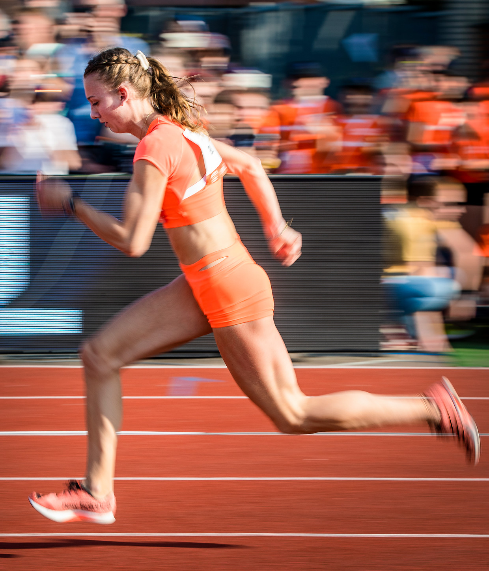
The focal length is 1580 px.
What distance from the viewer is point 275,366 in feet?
20.0

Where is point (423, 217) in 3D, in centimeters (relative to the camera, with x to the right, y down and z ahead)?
(163, -62, 1441)

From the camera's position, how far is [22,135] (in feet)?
46.8

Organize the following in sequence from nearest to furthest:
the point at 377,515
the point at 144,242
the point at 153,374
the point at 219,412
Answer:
the point at 144,242, the point at 377,515, the point at 219,412, the point at 153,374

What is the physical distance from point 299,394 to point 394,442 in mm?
3195

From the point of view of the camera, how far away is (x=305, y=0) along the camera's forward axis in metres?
20.9

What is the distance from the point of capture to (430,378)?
1230cm

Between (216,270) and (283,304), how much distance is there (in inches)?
294

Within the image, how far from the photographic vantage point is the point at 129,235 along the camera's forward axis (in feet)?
18.7

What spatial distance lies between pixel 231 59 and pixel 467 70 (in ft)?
9.04

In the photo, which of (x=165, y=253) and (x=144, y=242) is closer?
(x=144, y=242)

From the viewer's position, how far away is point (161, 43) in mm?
15937

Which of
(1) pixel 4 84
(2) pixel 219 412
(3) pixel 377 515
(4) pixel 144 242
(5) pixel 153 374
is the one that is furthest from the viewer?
(1) pixel 4 84

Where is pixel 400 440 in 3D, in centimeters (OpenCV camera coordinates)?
(92, 92, 937)

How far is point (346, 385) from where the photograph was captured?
39.0ft

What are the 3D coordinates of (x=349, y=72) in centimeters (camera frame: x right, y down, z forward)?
(126, -255, 1897)

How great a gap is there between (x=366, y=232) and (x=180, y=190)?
7776mm

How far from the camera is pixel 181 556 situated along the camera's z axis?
6.27m

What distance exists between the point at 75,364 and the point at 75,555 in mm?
6982

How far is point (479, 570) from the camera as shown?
6055 millimetres

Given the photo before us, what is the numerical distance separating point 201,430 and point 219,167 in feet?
12.1

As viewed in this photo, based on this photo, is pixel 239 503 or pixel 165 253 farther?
pixel 165 253

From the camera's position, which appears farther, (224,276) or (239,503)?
(239,503)
